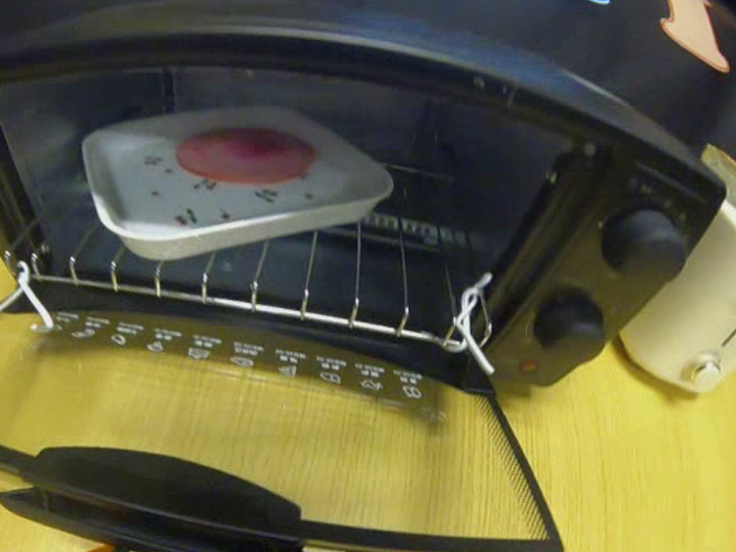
Query: Let me know the depth of point <263, 230>. Tell me briefly.
Result: 21 centimetres.
Query: camera to point <84, 282> distance pls
Tell me briefly.
Result: 20 centimetres, roughly.
Query: Give me the depth of point <304, 375>. Tell me briefly.
Result: 20 centimetres from the camera.
Query: What's the distance from my viewpoint to point <381, 328>? Tell me briefly.
Result: Somewhere near 22 centimetres.
Query: what depth is point <13, 218> at
Tell me briefly.
Result: It's roughly 17 centimetres from the lens.
